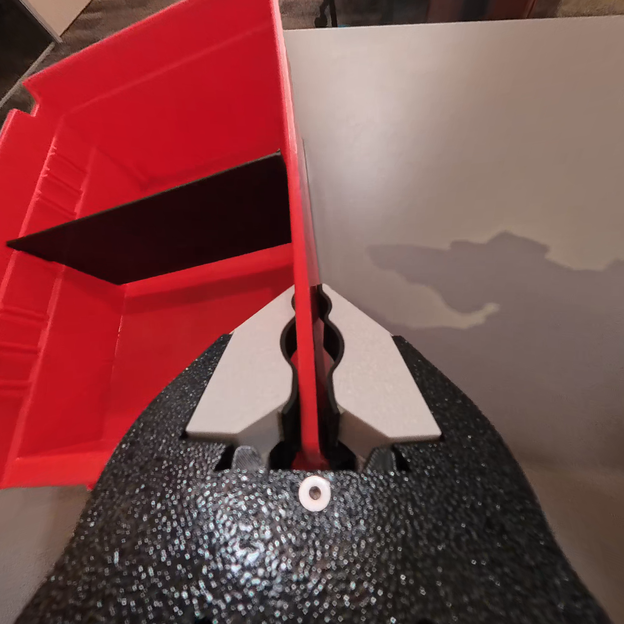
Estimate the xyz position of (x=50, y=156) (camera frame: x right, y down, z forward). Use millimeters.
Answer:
(-208, -124, 209)

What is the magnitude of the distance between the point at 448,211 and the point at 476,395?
0.129 meters

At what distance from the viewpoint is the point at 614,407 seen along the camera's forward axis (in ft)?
0.441

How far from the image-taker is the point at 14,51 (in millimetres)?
2357

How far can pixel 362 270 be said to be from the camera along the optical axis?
0.639ft

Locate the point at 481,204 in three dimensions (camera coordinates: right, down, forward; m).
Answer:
(0.121, -0.077, 0.187)

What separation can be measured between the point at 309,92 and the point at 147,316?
27.6 cm

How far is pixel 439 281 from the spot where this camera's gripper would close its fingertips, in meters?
0.090

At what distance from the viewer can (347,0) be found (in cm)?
152.8

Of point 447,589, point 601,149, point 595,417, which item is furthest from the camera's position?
point 601,149

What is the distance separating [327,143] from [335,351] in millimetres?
223

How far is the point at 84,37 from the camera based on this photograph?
7.856 ft

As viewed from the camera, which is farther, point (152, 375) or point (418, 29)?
point (418, 29)

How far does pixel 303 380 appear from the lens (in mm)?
85

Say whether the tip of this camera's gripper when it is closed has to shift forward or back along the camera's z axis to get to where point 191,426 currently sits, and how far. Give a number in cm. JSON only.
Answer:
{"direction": "back", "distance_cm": 8.7}

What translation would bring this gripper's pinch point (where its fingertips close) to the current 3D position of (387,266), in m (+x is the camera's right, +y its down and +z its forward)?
(0.055, -0.018, 0.038)

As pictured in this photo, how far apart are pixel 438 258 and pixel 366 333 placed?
0.119 meters

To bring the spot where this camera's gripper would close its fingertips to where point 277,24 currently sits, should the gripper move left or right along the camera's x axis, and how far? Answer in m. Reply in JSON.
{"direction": "left", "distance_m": 0.019}

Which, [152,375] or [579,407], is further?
[152,375]

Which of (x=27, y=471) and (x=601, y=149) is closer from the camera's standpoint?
(x=27, y=471)

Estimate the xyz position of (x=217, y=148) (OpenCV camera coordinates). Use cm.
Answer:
(-9.3, -16.1, 25.9)

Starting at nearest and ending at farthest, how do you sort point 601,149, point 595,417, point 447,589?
1. point 447,589
2. point 595,417
3. point 601,149

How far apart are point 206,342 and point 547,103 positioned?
1.049ft

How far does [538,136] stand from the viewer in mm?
192

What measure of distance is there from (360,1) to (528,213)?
2158 mm

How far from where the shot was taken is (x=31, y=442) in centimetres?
16.7

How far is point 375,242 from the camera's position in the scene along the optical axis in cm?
19.9
